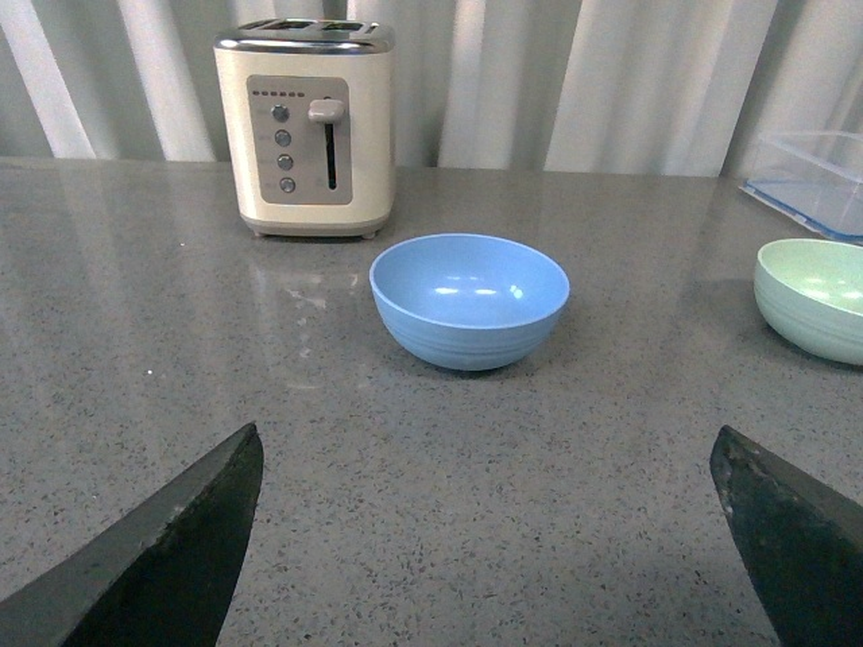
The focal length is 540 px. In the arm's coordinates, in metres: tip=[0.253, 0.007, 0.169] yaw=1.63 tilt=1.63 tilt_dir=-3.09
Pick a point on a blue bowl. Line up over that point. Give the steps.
Blue bowl: at (471, 298)
Where the gripper would land: below the picture
Gap right in the picture ≈ 0.027 m
Gap up in the picture ≈ 0.309 m
Picture right, in the arm's axes = (cos(yaw), sin(yaw)) = (cos(1.63), sin(1.63)) = (-0.059, 0.998)
Picture up, in the arm's axes = (-sin(yaw), cos(yaw)) = (-0.998, -0.059)
Move = gap right × picture right + gap up × picture up = 0.027 × (-0.059, 0.998) + 0.309 × (-0.998, -0.059) = (-0.310, 0.009) m
Goal = tip + move = (0.253, 0.007) + (-0.310, 0.009) = (-0.057, 0.016) m
Distance to move = √((-0.310)² + 0.009²) = 0.310 m
Lined up already (within 0.02 m)? 0.310 ≥ 0.02, so no
